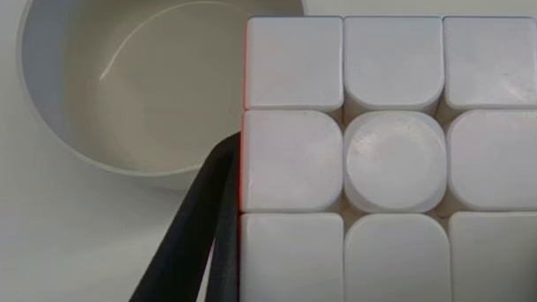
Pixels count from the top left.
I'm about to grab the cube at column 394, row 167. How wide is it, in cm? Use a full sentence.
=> The breadth of the cube at column 394, row 167 is about 2.0 cm.
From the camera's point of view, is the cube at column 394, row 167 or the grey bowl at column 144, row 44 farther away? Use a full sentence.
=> Between the grey bowl at column 144, row 44 and the cube at column 394, row 167, the one lying at greater depth is the grey bowl.
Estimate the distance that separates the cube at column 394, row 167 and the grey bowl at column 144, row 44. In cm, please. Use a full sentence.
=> The segment joining the cube at column 394, row 167 and the grey bowl at column 144, row 44 has a length of 21.0 cm.
